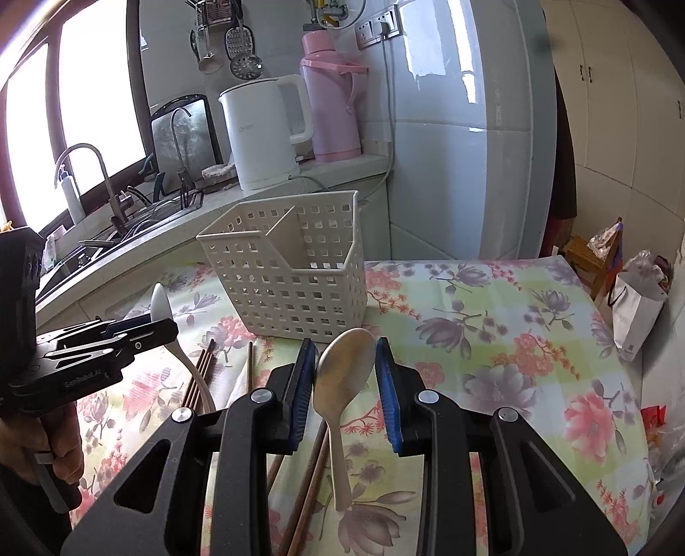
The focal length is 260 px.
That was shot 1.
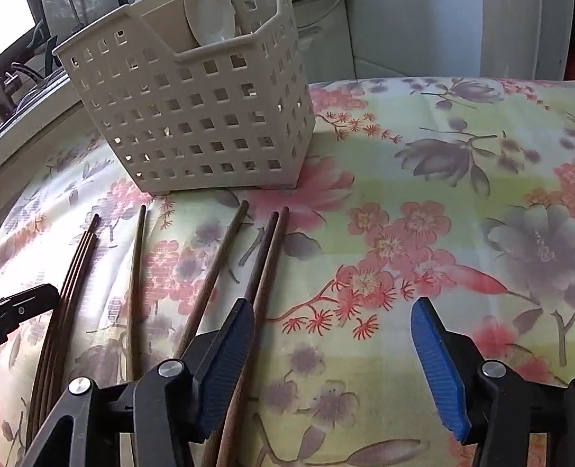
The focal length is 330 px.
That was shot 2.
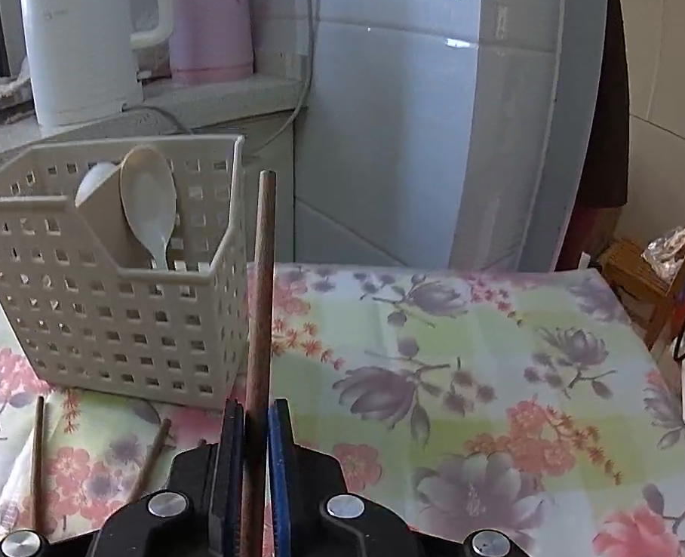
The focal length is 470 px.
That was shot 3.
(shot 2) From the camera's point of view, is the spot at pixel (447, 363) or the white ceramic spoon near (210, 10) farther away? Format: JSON {"answer": "white ceramic spoon near (210, 10)"}
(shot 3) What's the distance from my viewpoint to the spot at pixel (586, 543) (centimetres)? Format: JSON {"answer_cm": 20.9}
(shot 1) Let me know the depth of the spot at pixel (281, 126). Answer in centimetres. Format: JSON {"answer_cm": 49.5}
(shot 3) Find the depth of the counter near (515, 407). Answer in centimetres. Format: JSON {"answer_cm": 29.3}
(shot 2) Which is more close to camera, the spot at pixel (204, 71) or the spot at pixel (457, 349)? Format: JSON {"answer": "spot at pixel (457, 349)"}
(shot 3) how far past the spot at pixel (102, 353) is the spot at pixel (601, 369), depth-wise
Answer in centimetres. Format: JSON {"answer_cm": 8.3}
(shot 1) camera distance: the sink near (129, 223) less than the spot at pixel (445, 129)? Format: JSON {"answer": false}
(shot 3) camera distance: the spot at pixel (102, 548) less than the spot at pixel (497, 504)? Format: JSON {"answer": true}
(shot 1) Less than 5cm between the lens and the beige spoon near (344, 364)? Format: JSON {"answer": false}
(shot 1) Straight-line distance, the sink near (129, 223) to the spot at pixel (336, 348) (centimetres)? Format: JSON {"answer_cm": 100.4}
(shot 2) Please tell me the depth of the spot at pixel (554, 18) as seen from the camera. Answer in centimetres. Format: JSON {"answer_cm": 31.8}
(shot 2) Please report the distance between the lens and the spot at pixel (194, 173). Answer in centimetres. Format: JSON {"answer_cm": 22.5}
